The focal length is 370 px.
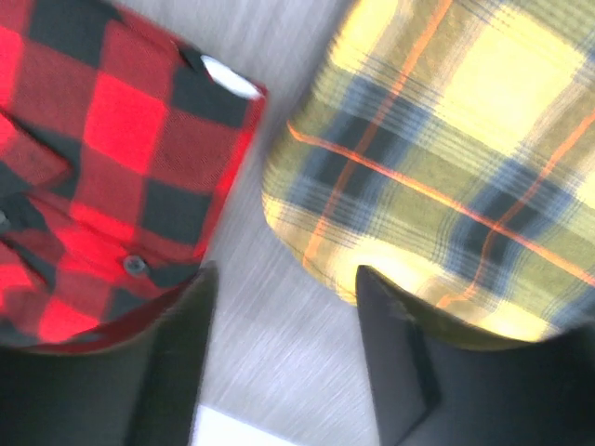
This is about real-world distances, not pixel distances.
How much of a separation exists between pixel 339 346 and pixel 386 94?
190mm

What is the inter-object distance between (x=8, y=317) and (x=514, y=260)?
35.0cm

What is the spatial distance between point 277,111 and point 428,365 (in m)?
0.168

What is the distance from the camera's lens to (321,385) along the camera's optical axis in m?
0.309

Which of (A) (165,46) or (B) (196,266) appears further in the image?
(B) (196,266)

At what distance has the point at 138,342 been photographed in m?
0.071

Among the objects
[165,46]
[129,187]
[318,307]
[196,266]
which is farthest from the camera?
[318,307]

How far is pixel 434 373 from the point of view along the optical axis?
0.069 m

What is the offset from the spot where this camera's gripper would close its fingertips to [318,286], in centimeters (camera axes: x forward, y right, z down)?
(11.2, 1.8, 2.6)

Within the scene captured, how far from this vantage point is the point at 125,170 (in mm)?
193

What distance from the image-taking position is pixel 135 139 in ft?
0.604

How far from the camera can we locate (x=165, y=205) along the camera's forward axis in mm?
200

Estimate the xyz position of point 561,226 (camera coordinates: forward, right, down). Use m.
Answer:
(0.217, 0.158, 0.001)

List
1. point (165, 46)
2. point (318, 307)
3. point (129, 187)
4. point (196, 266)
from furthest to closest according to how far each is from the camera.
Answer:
point (318, 307)
point (196, 266)
point (129, 187)
point (165, 46)

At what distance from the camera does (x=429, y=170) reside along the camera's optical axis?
0.212m

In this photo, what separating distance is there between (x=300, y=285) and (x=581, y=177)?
18.2 cm

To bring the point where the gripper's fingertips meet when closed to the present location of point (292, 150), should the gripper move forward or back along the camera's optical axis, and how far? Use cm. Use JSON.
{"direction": "forward", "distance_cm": 4.5}

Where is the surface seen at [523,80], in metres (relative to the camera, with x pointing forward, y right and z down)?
(0.182, 0.114, -0.073)

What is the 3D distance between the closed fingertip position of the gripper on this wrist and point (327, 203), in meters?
0.073

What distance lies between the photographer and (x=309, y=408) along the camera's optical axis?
0.325m

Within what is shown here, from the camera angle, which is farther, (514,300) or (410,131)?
(514,300)

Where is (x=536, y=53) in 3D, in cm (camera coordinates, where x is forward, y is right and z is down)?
(17.8, 11.7, -8.5)

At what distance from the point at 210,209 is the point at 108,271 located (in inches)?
3.12

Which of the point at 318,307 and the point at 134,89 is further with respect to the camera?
the point at 318,307

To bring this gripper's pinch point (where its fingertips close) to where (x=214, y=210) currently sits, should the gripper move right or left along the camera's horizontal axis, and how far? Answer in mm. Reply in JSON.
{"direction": "left", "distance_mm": 45}

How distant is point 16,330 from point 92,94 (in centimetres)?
19.6

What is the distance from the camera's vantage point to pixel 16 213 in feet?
0.689
